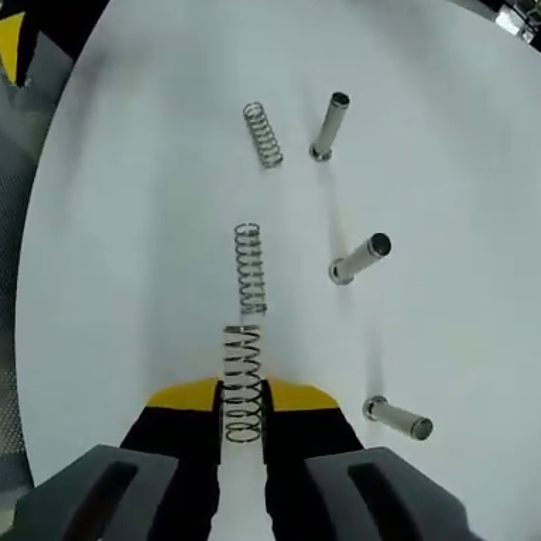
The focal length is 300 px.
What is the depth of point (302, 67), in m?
0.235
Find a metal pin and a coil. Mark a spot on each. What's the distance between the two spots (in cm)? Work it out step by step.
Metal pin: at (319, 150), depth ≈ 19.5 cm
Coil: at (246, 235), depth ≈ 18.7 cm
Difference in the image plane ≈ 8.0 cm
Depth difference = 19.5 - 18.7 = 0.8 cm
Straight-line distance = √(difference in the image plane² + depth difference²) = √(8.0² + 0.8²) = 8.0 cm
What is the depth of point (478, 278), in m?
0.175
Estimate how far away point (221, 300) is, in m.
0.176
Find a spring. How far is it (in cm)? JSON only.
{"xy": [256, 120], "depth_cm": 20.7}
